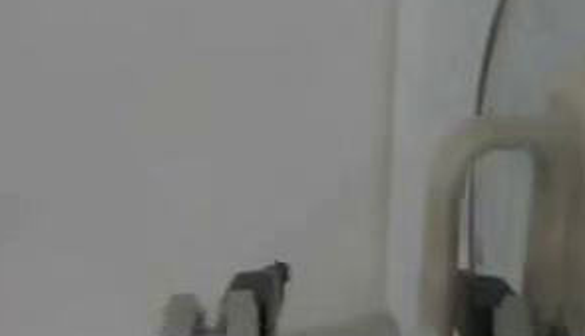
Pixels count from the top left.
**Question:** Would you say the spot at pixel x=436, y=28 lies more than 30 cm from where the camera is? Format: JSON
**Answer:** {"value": true}

